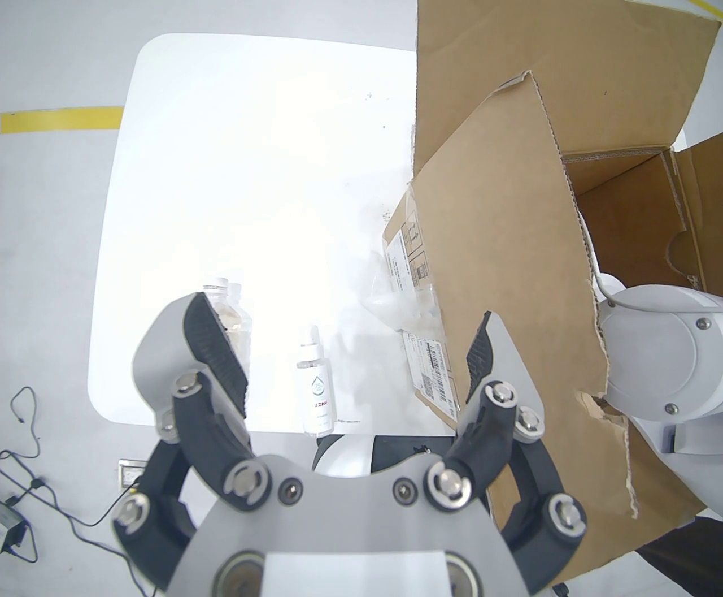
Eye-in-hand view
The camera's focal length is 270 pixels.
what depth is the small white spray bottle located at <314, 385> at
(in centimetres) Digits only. 33.5
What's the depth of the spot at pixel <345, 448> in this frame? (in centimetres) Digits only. 72.7
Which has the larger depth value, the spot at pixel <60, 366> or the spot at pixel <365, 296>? spot at pixel <60, 366>
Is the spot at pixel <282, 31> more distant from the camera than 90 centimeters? yep
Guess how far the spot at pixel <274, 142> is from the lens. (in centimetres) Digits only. 39.1
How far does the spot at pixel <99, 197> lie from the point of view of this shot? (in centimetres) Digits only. 95.9
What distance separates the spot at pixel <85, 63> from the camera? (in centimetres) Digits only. 100.4
